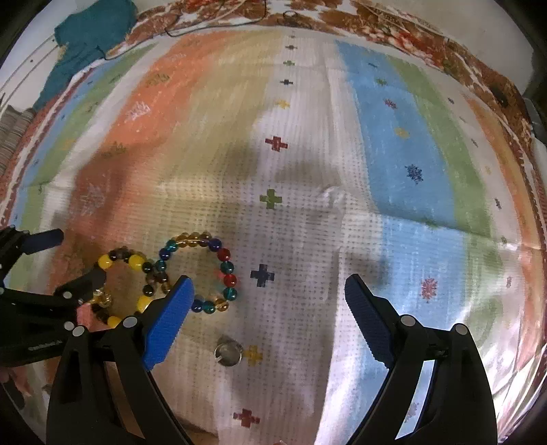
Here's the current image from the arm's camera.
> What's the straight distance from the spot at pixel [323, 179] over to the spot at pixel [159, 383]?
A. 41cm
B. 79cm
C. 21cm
C
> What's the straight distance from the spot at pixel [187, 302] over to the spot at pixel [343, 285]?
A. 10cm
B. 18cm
A
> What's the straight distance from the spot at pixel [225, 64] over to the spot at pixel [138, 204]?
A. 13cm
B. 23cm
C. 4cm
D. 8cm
B
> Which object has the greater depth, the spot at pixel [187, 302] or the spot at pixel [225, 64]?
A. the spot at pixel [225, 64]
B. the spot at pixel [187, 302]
A
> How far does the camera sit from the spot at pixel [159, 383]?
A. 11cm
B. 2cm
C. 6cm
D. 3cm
A
